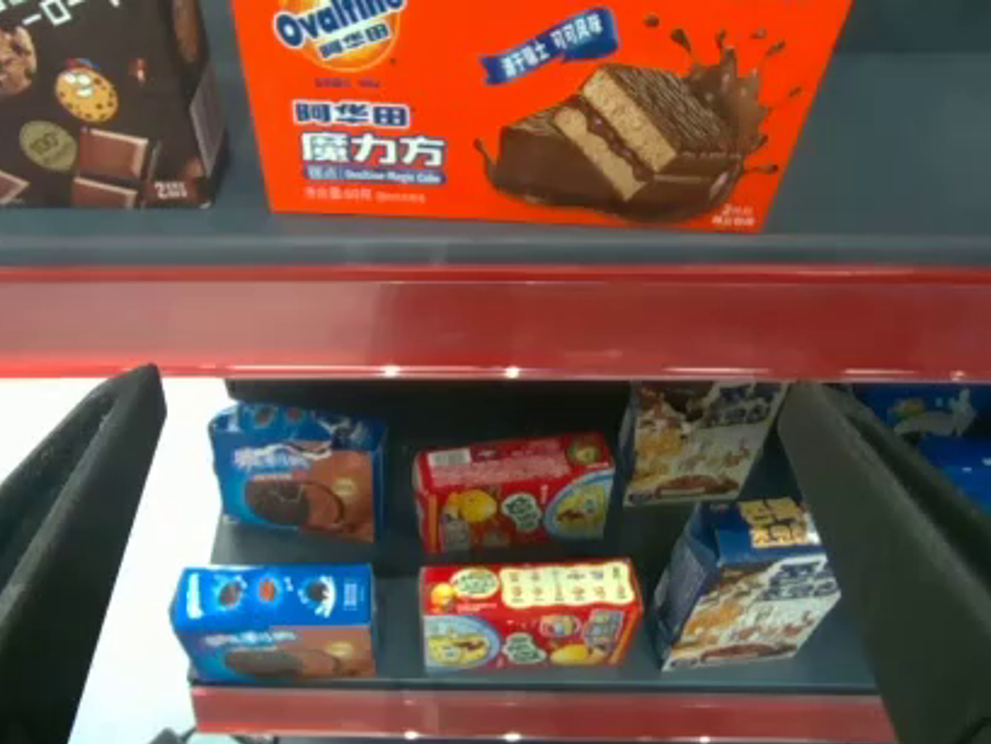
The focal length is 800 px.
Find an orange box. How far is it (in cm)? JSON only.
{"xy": [536, 110], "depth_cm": 25.9}
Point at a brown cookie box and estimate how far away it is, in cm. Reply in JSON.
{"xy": [13, 61], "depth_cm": 25.9}
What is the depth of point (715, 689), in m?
0.605
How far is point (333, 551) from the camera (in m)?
0.688
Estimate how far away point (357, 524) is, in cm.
68.2
